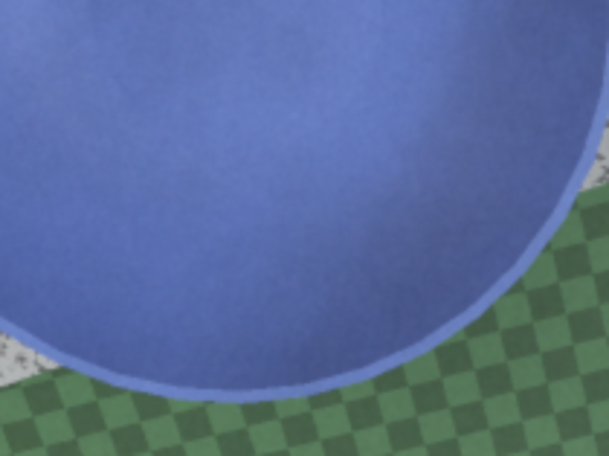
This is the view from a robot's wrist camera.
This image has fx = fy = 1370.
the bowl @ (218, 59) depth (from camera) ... 33.3 cm.
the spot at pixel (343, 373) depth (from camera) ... 31.1 cm.
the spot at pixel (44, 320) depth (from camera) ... 31.5 cm.
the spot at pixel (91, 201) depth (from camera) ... 33.4 cm.
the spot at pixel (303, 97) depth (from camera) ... 33.4 cm.
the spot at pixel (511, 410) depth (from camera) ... 36.2 cm.
